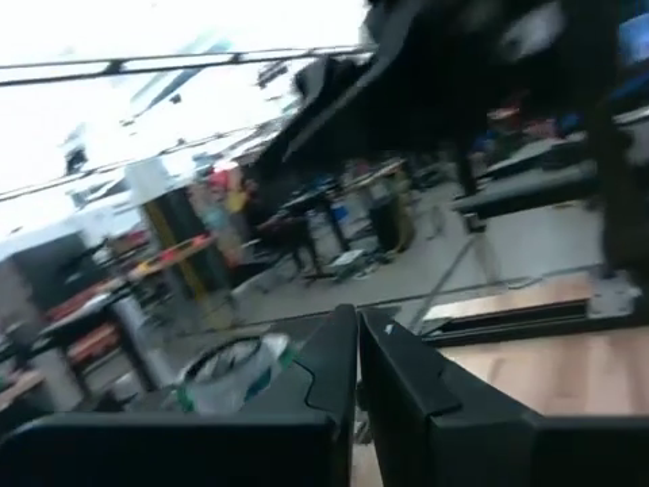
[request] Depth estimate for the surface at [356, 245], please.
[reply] 5.13 m.
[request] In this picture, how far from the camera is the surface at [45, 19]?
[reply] 3.24 m.
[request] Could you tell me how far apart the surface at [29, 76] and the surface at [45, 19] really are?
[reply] 1.02 m.
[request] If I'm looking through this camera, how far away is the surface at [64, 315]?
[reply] 2.95 m.
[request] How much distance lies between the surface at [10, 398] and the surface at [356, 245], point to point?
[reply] 3.61 m.
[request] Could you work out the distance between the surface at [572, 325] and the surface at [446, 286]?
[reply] 2.66 m.
